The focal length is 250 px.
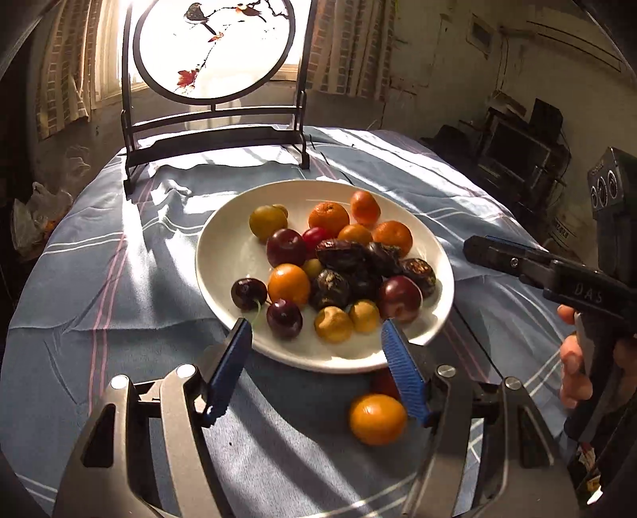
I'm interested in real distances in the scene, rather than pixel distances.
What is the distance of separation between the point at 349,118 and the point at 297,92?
2.521 ft

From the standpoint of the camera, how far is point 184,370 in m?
0.071

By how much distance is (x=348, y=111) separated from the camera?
102.1 cm

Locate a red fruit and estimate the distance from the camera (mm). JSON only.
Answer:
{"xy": [384, 383], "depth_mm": 153}

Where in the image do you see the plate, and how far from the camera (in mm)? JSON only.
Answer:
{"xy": [223, 275], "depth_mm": 210}

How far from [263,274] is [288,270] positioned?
46mm

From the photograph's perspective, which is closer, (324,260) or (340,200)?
(324,260)

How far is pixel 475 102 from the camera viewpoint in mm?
1104

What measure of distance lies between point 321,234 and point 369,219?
69 millimetres

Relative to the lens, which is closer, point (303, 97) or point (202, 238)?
point (202, 238)

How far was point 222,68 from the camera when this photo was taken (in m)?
0.314

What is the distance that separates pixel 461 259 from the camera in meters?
0.296

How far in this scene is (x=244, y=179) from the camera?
387mm

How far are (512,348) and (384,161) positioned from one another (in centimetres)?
47.7

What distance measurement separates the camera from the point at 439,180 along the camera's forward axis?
1.640 ft

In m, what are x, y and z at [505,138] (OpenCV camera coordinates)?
(1.211, -0.786, 1.066)

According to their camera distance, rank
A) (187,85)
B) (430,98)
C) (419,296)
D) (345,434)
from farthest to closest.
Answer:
(430,98), (187,85), (419,296), (345,434)

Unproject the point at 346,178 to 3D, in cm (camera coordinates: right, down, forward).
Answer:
(5.5, -15.0, 42.3)

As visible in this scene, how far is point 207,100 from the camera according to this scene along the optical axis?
342 mm

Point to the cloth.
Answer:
(100,287)
